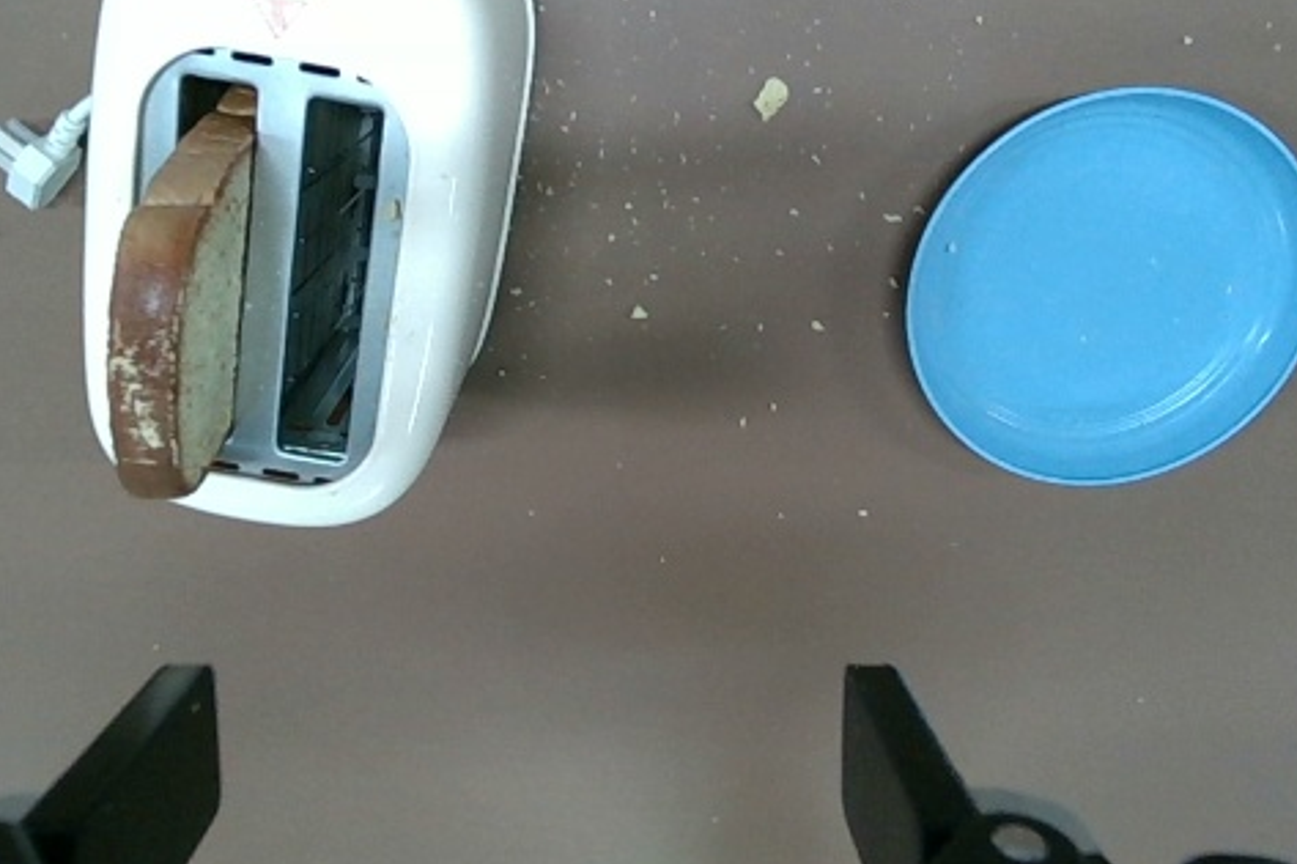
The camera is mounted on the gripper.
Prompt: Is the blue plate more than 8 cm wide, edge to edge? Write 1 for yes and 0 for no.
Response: 1

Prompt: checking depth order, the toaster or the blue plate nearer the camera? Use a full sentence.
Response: In this photo, of the toaster and the blue plate, the one closer to the camera is the toaster.

